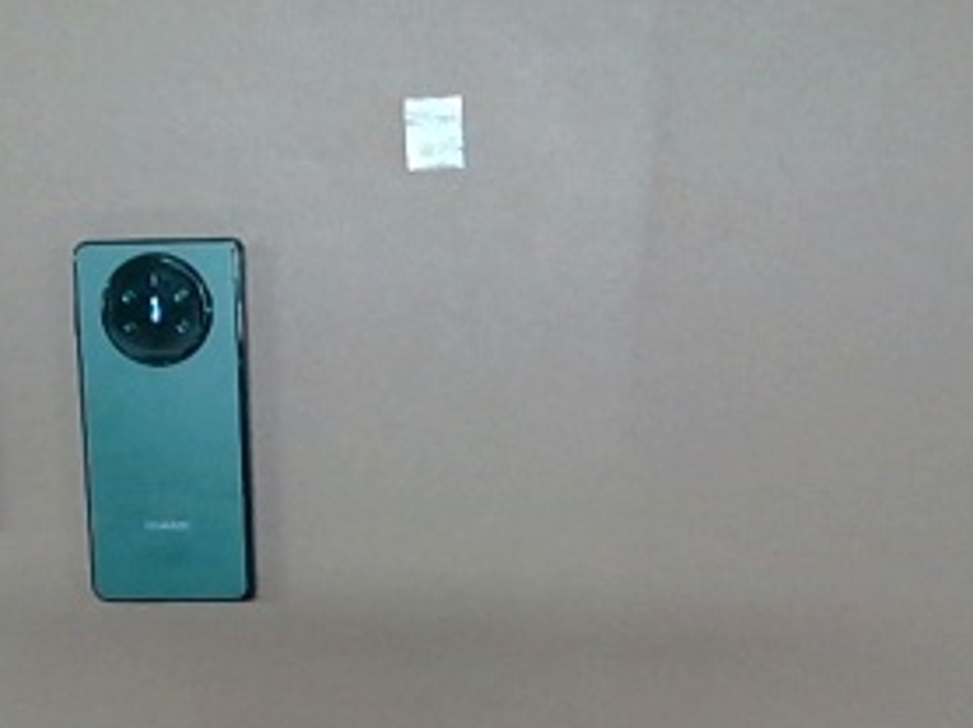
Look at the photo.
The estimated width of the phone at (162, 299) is 7 cm.
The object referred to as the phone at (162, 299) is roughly 16 cm long.
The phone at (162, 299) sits 58 cm from the camera.
